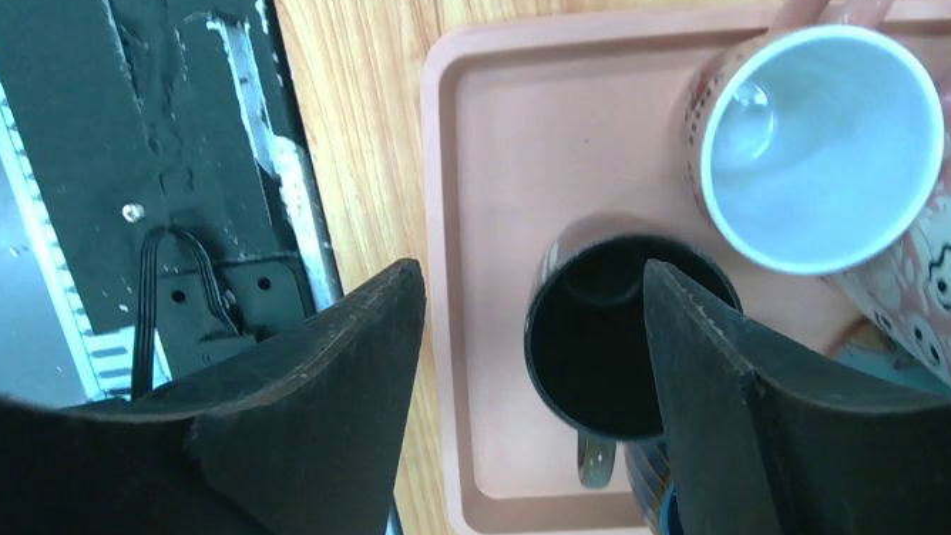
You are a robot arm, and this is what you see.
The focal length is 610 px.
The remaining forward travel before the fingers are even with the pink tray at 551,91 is eleven centimetres.
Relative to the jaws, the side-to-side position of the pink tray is one centimetre right.
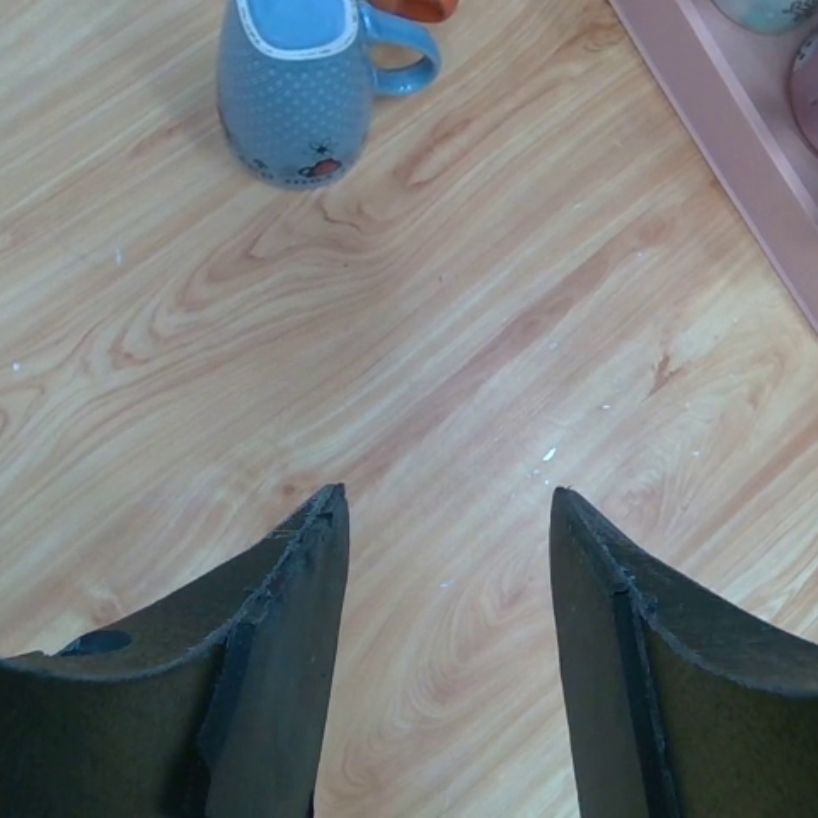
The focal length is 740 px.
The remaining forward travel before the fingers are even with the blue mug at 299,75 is nineteen centimetres.
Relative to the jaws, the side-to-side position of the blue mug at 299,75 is six centimetres left.
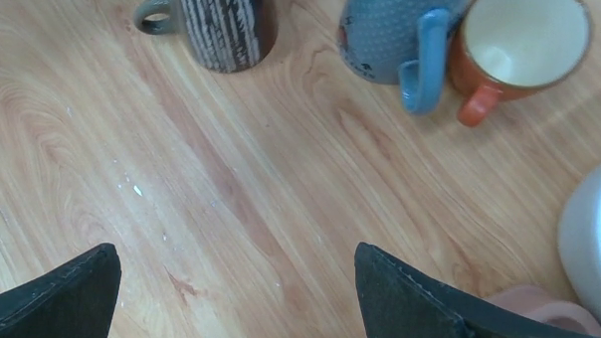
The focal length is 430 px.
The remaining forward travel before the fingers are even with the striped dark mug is fifteen centimetres.
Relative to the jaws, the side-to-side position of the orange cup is sixteen centimetres right.
